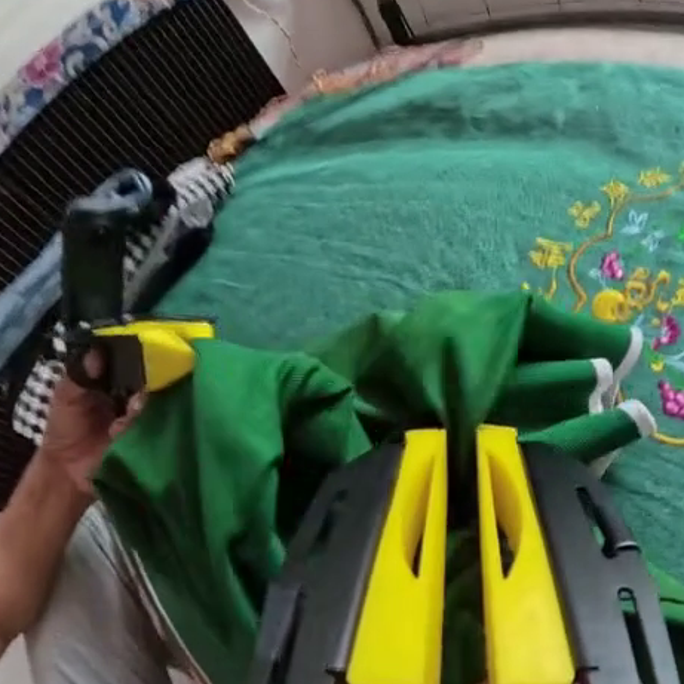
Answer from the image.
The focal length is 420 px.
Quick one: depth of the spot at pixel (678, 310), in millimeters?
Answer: 263
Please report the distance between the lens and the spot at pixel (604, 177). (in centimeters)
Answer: 39.2
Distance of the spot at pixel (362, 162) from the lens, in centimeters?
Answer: 72.2
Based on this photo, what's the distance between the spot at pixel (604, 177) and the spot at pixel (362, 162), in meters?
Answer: 0.427
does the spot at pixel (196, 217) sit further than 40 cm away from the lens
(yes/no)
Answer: yes
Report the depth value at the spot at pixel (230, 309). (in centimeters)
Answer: 64.1
